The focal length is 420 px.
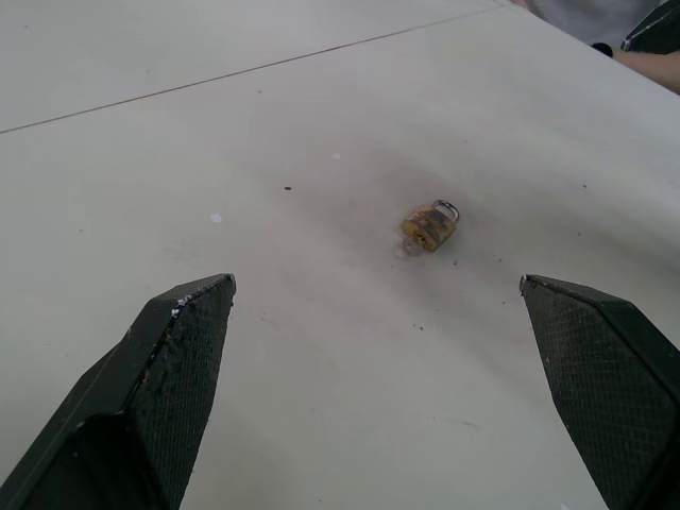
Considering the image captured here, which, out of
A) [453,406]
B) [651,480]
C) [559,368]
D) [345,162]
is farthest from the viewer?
[345,162]

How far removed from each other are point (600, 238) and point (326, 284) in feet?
0.694

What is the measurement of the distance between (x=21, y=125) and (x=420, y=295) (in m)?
0.217

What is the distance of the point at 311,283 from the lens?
0.637 feet

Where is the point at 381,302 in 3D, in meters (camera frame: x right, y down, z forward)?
(0.020, 0.021, 0.198)

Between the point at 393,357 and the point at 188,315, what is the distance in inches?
4.75

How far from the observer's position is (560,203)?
0.304m

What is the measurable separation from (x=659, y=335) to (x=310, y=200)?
0.598 feet

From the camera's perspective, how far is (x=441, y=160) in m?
0.293

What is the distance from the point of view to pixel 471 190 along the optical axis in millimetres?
279

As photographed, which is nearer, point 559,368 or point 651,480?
point 651,480

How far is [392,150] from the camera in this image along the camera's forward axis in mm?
284

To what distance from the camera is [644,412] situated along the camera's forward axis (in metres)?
0.062

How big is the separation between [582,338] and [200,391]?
0.237 feet

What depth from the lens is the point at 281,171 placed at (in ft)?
0.784

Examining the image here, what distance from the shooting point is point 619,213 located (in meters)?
0.322

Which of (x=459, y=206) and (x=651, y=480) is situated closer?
(x=651, y=480)

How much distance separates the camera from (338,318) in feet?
0.607

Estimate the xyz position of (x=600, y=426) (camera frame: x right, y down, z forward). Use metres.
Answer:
(0.045, 0.029, 0.071)

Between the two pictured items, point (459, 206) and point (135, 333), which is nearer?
point (135, 333)

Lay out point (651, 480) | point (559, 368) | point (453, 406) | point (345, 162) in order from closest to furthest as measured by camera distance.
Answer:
point (651, 480)
point (559, 368)
point (453, 406)
point (345, 162)

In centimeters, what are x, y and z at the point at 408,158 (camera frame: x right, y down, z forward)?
(4.6, -6.8, 28.2)

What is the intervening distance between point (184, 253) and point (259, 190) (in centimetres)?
5.9
